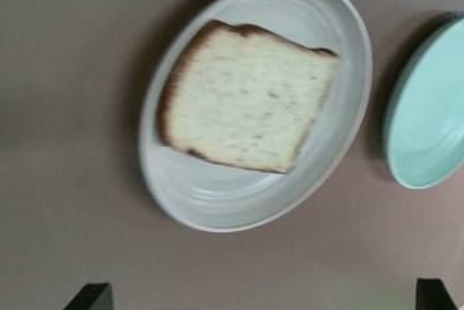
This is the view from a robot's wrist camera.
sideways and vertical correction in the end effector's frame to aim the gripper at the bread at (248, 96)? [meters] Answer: left by 0.028, up by 0.046
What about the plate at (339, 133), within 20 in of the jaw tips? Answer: yes
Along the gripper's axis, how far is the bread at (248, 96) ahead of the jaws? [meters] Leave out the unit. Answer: 0.214
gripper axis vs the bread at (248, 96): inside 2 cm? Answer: no
